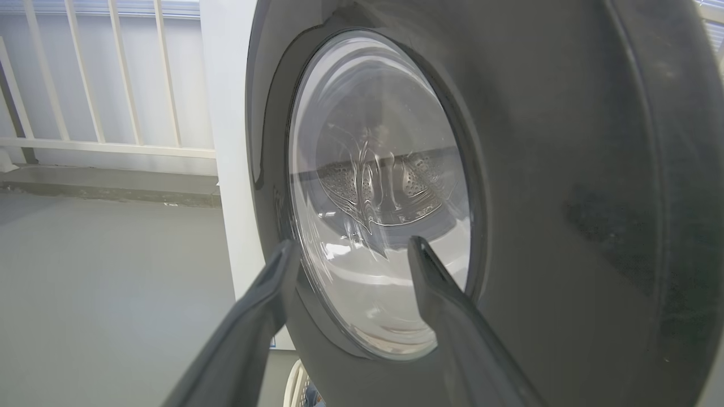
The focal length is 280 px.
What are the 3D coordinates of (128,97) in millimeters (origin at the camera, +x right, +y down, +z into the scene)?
(-903, -386, 1077)

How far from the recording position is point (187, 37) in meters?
1.02

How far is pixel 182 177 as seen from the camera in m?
1.32

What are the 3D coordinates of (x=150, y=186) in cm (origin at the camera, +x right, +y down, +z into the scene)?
(-91.2, -4.1, 121.8)

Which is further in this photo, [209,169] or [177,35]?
[209,169]

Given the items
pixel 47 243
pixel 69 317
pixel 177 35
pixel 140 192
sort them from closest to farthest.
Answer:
pixel 69 317
pixel 47 243
pixel 177 35
pixel 140 192

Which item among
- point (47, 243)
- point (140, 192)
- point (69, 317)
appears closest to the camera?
point (69, 317)

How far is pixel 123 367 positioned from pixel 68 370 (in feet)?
0.34

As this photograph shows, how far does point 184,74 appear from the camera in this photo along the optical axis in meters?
1.08

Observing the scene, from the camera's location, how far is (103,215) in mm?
1060

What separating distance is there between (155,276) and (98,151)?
2.634 ft

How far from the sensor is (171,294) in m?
0.74

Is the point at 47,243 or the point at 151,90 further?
the point at 151,90

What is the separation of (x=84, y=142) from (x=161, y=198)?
0.41 m

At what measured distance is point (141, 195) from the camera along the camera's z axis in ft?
3.91

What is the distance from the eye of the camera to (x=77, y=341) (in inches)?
22.95

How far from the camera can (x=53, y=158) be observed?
1.26 meters

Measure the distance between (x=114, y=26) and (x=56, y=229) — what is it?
759mm

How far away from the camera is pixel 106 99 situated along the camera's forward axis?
3.626ft

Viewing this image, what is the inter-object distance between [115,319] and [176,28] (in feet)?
3.23

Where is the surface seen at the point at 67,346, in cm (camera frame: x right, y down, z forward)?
(-62.5, 32.4, 56.7)

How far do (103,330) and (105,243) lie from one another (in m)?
0.42

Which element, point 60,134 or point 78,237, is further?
point 60,134
